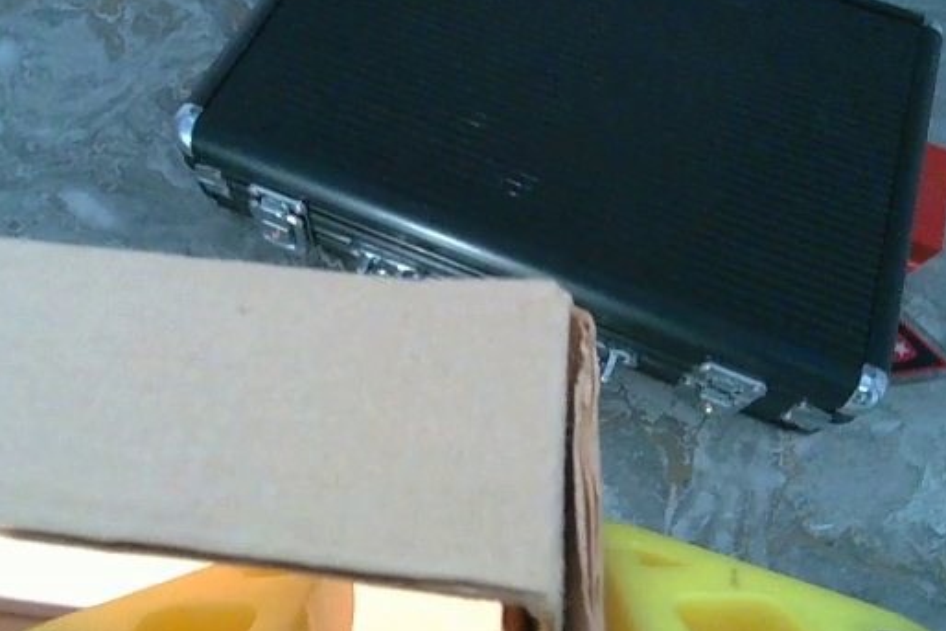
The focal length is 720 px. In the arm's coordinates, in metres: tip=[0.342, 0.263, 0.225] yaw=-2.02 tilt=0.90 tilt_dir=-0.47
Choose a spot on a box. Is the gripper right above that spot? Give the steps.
Box: at (199, 400)
Going straight down, the gripper lands at: (467, 561)
Error right in the image ≈ -0.024 m
Error up in the image ≈ 0.011 m
Image right, in the arm's axes = (cos(yaw), sin(yaw)) = (cos(-2.02), sin(-2.02)) = (-0.434, -0.901)
Image up, in the arm's axes = (-sin(yaw), cos(yaw)) = (0.901, -0.434)
Move = error right × image right + error up × image up = -0.024 × (-0.434, -0.901) + 0.011 × (0.901, -0.434) = (0.020, 0.017) m
Target = tip + move = (0.342, 0.263) + (0.020, 0.017) = (0.362, 0.280) m
Distance to move = √(0.020² + 0.017²) = 0.026 m
Lined up (within 0.02 m)? 0.026 ≥ 0.02, so no
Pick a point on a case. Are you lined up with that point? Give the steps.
Case: at (604, 124)
Going straight down, the gripper lands at: (467, 561)
Error right in the image ≈ 0.065 m
Error up in the image ≈ 0.183 m
Image right, in the arm's axes = (cos(yaw), sin(yaw)) = (cos(-2.02), sin(-2.02)) = (-0.434, -0.901)
Image up, in the arm's axes = (-sin(yaw), cos(yaw)) = (0.901, -0.434)
Move = error right × image right + error up × image up = 0.065 × (-0.434, -0.901) + 0.183 × (0.901, -0.434) = (0.137, -0.138) m
Target = tip + move = (0.342, 0.263) + (0.137, -0.138) = (0.479, 0.125) m
Distance to move = √(0.137² + (-0.138)²) = 0.194 m
Lined up (within 0.02 m)? 0.194 ≥ 0.02, so no
